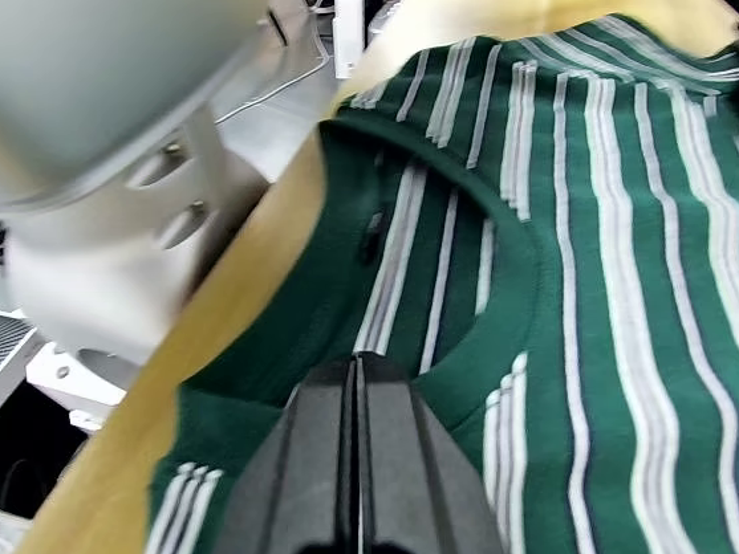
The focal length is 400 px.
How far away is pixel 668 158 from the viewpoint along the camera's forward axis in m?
0.163

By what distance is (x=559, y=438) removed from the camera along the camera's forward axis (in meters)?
0.084

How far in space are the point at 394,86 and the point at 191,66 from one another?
10.7cm

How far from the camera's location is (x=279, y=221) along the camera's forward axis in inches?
6.08

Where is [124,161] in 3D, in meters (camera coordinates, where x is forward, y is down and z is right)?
(0.100, -0.027, -0.059)

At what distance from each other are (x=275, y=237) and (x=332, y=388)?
89 millimetres

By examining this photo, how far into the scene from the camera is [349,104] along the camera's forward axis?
0.170 m

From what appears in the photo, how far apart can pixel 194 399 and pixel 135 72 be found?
7.6 centimetres

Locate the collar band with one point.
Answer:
(479, 333)

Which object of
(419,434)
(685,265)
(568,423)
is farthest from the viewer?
(685,265)

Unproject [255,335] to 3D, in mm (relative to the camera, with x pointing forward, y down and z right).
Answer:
(106, 16, -30)

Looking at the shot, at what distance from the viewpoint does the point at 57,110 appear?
8.5 cm

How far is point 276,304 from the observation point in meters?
0.117

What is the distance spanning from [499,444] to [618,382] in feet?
0.160

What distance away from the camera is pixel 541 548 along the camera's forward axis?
0.074 meters

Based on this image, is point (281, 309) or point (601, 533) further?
point (281, 309)

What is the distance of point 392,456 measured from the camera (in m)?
0.059

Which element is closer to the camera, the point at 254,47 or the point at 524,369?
the point at 524,369
